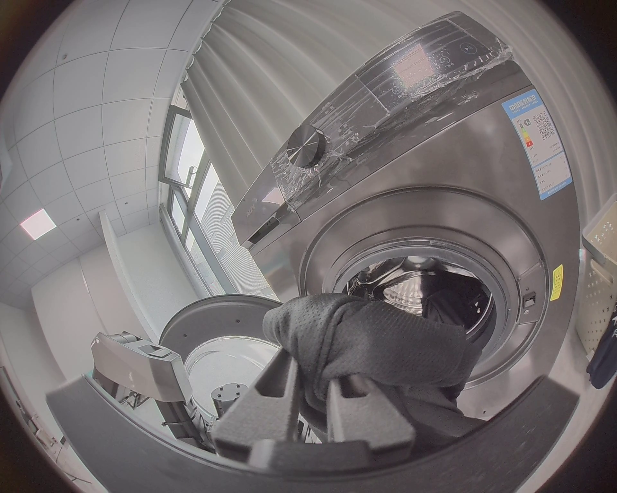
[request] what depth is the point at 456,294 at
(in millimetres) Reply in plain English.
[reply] I'd say 372mm.
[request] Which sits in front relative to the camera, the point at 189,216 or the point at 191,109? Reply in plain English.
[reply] It's the point at 191,109.
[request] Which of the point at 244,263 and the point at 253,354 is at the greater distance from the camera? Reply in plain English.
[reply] The point at 244,263 is farther.
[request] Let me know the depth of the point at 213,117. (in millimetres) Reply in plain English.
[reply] The depth is 976mm.
